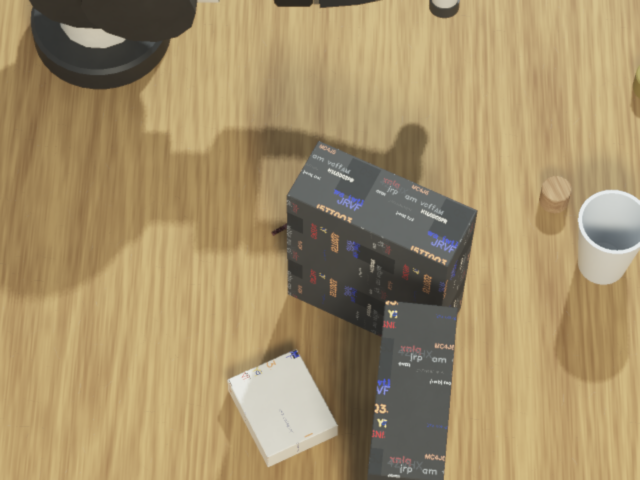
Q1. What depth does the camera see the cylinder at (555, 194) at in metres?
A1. 1.9

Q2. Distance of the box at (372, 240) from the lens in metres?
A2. 1.7

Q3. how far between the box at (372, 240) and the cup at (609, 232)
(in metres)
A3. 0.3

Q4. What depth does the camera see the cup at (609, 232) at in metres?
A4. 1.8

